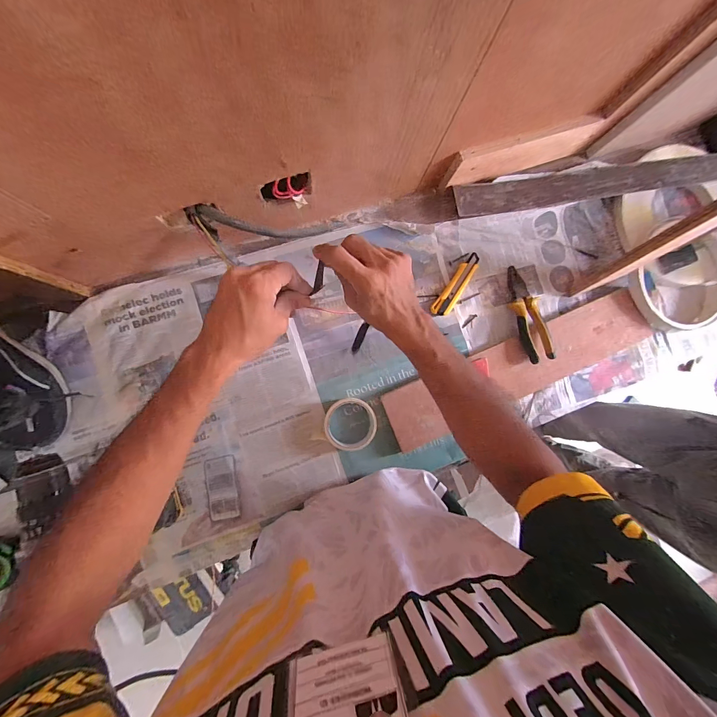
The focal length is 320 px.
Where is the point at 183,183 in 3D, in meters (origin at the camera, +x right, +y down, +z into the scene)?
(-0.216, -0.217, 0.397)

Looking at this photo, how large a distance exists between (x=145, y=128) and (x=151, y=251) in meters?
0.26

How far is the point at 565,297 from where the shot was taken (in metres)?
0.65

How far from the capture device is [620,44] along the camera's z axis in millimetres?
402

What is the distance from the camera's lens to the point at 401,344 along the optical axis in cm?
39.2

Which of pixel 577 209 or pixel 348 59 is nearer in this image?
pixel 348 59

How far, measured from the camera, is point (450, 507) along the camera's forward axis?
47.4 cm

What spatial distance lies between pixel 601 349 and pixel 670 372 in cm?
136.6

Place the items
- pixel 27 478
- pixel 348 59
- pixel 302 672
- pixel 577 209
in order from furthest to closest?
pixel 577 209
pixel 27 478
pixel 348 59
pixel 302 672

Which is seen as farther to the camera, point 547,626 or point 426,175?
point 426,175

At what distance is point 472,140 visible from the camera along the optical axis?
1.643 ft

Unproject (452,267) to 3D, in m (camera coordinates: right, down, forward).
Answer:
(0.184, -0.179, 0.622)

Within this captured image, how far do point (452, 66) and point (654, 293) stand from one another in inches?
24.23

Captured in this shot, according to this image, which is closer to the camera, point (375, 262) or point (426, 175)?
point (375, 262)

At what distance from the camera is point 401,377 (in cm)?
59.9

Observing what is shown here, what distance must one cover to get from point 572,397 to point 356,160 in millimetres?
593

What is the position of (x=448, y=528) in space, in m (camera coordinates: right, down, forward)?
(0.094, 0.177, 0.342)

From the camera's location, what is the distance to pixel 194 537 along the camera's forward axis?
55.5cm

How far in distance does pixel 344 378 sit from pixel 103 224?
41.1 centimetres

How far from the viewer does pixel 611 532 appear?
256mm

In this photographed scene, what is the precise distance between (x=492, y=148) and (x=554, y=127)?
0.12 m

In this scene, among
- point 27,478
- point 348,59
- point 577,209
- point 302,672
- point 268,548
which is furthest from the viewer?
point 577,209

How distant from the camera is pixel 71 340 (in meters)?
0.54
